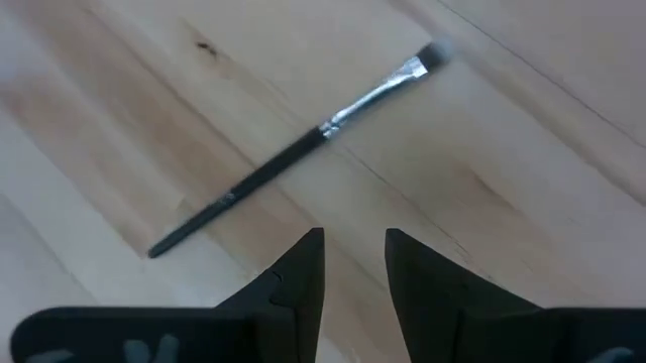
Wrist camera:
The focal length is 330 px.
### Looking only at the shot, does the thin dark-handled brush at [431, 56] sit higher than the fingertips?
Yes.

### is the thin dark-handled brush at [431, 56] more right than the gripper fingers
yes

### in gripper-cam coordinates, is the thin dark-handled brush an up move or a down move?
Move the hand up.

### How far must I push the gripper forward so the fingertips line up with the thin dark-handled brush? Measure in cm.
Estimated 2 centimeters.

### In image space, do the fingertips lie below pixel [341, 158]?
Yes.

